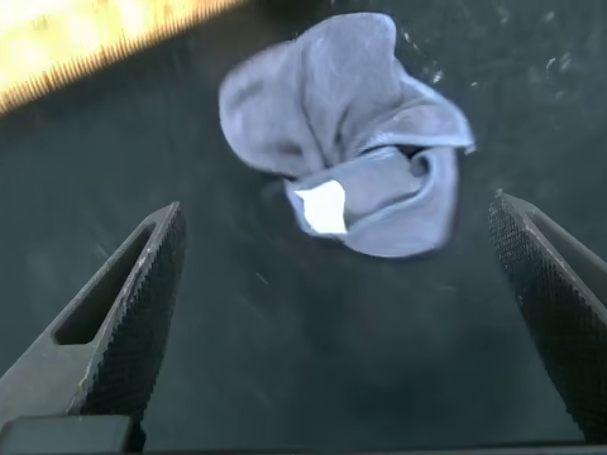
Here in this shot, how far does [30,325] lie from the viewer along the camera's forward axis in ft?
0.83

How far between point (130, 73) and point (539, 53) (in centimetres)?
28.9

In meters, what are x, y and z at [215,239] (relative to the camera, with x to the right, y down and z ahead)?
(-0.057, 0.008, 0.269)

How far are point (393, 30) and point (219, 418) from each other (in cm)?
26.2

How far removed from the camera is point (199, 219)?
0.27 m

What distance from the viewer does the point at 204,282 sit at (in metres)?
0.27

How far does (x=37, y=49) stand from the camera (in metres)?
0.23

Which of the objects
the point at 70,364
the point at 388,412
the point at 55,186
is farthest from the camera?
the point at 388,412

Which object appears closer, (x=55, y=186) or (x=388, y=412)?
(x=55, y=186)

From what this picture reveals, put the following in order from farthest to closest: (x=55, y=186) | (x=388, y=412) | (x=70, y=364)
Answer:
1. (x=388, y=412)
2. (x=55, y=186)
3. (x=70, y=364)

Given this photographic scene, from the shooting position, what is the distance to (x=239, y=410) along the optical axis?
0.876ft

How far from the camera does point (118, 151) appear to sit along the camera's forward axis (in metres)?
0.26

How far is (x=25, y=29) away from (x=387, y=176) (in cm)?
20.0

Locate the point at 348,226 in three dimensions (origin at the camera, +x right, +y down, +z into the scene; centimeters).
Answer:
(2.6, 0.0, 23.3)

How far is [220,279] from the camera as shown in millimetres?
268

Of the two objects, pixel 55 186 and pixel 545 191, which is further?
pixel 545 191

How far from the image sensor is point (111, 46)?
0.25 metres

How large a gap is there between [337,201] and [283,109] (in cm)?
5.8

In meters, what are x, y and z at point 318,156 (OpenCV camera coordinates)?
(0.008, -0.040, 0.231)

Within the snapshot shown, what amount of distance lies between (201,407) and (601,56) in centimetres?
38.1

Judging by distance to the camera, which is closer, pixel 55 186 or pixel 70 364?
pixel 70 364

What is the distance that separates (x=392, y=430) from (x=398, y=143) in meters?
0.20

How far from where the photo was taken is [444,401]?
283mm
